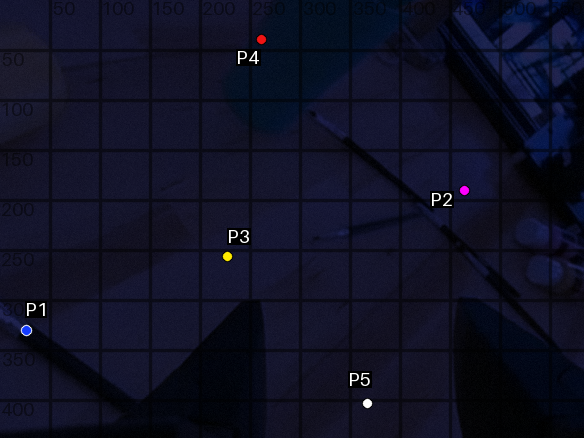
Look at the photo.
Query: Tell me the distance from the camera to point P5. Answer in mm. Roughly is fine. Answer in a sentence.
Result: From the viewpoint of this photo, point P5 is 334 mm away.
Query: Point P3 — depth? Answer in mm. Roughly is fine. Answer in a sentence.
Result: The image puts point P3 at a depth of 329 mm.
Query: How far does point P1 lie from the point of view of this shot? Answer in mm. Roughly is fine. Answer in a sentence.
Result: The image puts point P1 at a depth of 239 mm.
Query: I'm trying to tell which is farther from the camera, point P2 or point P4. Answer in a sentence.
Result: Of point P2 and point P4, the more distant from the viewpoint is point P2.
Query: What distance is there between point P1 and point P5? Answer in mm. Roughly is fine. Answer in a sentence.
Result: The distance separating point P1 and point P5 is roughly 199 mm.
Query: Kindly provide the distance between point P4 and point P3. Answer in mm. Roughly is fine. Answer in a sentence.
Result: Measured in 3D, the distance from point P4 to point P3 is 145 mm.
